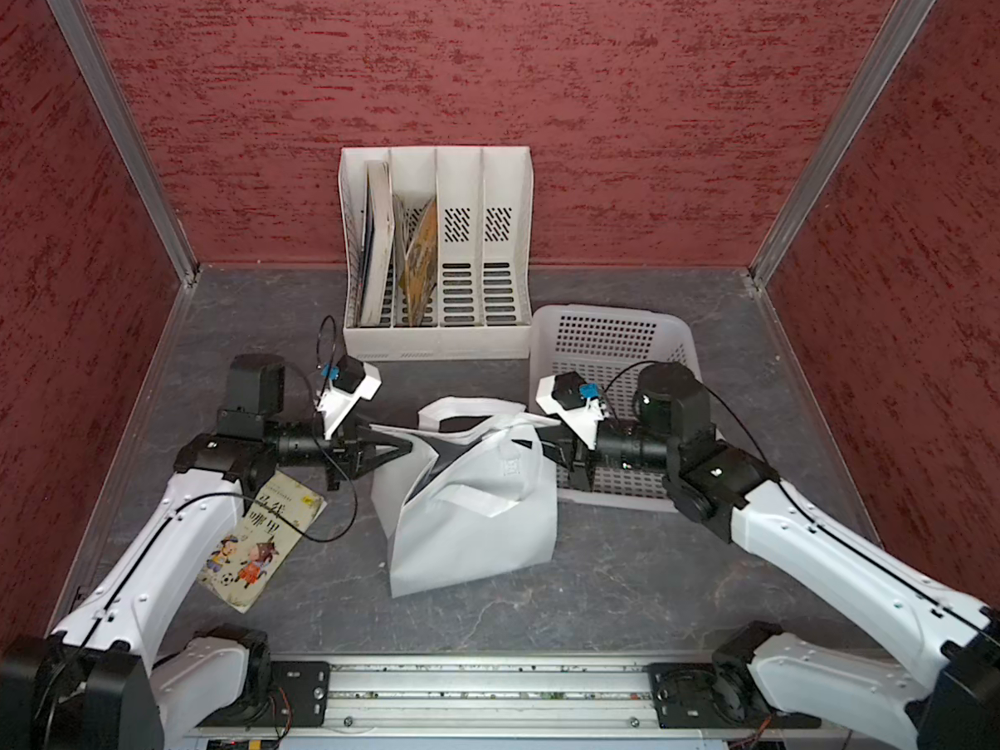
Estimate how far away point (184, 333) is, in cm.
114.7
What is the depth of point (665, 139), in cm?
103.7
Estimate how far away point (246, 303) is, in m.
1.180
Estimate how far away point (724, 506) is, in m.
0.561
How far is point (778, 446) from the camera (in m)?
0.991
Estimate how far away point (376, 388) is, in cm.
67.0
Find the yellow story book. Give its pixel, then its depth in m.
(417, 228), 0.970 m
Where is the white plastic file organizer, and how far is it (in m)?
(436, 241), 1.038 m
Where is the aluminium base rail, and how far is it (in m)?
(424, 700), 0.766 m
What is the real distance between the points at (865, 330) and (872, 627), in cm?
64.8
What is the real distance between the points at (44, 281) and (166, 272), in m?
0.368
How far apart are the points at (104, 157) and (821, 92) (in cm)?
116.7
